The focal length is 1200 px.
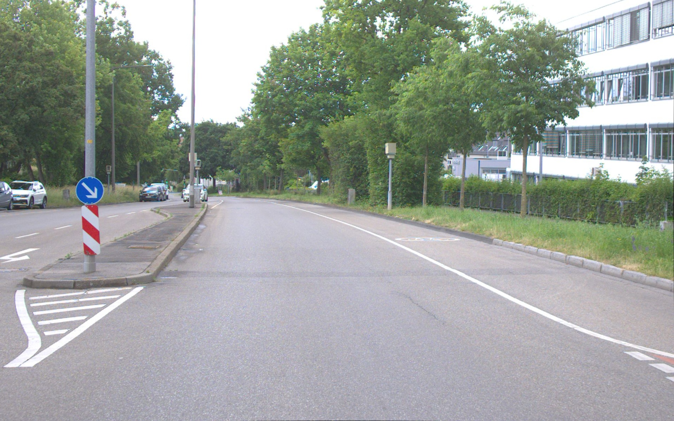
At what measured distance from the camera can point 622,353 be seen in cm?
1105

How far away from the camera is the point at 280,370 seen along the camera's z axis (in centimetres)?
1011

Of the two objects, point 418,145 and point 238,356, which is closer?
point 238,356

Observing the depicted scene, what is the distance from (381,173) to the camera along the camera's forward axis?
184ft

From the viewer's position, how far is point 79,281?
56.5 ft

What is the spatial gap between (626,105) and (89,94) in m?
35.1

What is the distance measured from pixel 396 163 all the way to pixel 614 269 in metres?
36.1

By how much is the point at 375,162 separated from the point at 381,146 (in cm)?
1058

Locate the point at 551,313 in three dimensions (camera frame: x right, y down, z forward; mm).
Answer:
(2528, 1251, 14050)

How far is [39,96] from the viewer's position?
7270cm

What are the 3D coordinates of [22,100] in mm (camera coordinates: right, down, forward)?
(-20049, -6756, 77197)

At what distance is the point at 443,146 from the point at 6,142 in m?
32.1

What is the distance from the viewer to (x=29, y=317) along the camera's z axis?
44.8 ft

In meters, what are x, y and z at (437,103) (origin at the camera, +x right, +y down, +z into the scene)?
(3.59, -3.56, 41.91)

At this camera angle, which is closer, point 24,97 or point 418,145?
point 418,145

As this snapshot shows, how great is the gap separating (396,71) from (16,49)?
105 ft

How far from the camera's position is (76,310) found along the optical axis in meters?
14.5

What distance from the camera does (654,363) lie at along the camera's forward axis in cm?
1041

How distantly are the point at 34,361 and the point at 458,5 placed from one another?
153 ft

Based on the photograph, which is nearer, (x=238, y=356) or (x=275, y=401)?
(x=275, y=401)

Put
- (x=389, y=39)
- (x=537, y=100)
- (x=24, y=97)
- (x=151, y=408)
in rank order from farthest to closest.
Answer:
(x=24, y=97)
(x=389, y=39)
(x=537, y=100)
(x=151, y=408)

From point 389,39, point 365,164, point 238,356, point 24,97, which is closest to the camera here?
point 238,356

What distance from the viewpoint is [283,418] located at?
811 centimetres
